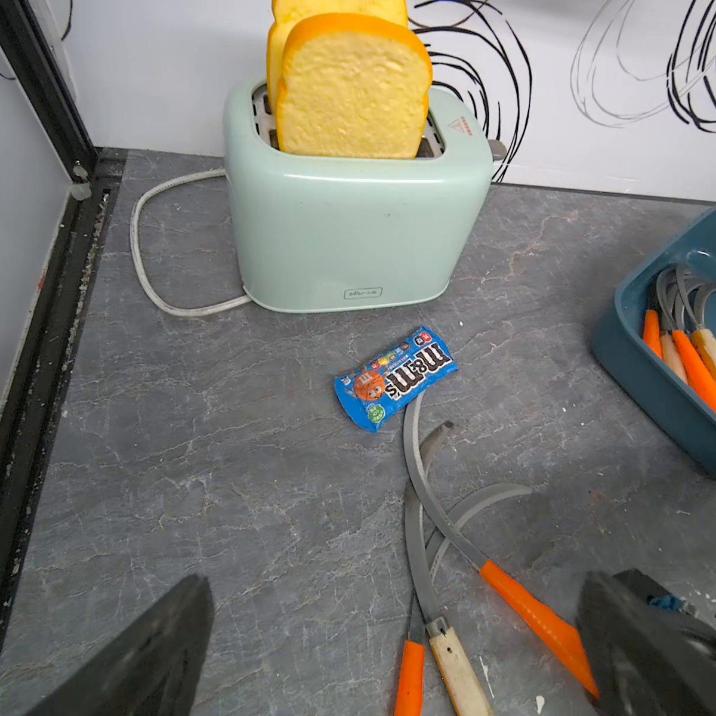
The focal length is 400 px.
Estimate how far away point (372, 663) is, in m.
0.294
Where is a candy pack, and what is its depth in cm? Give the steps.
Pixel: (376, 391)
Opposite edges: (381, 355), (409, 401)
Apparent size = √((409 − 381)² + (401 − 355)²) = 54 px
Actual size ≈ 5.2 cm
Distance from the camera = focal length × actual size / apparent size = 400 × 5.2 / 54 = 38.5 cm
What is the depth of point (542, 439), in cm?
41.2
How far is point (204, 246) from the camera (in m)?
0.436
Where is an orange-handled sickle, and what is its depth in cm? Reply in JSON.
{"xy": [698, 369], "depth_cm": 44.8}
